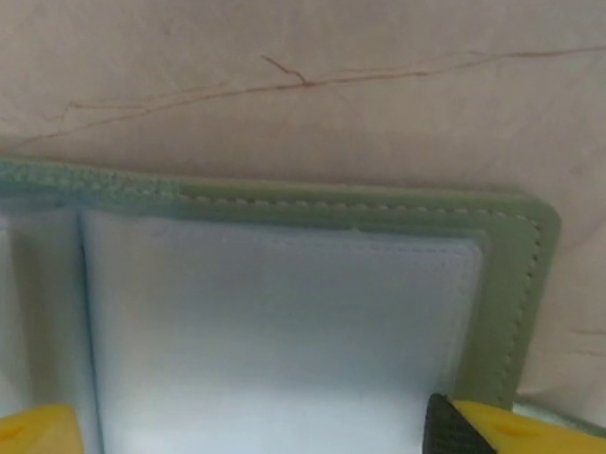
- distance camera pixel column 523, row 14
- ~0.080 metres
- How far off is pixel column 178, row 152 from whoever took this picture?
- ~0.087 metres
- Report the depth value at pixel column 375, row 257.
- ~0.086 metres
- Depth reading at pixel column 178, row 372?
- ~0.092 metres
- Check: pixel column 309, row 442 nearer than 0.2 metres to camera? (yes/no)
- yes
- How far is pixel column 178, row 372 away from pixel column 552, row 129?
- ~0.071 metres
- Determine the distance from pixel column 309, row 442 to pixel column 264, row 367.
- ~0.017 metres
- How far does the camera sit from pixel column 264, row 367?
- ~0.092 metres
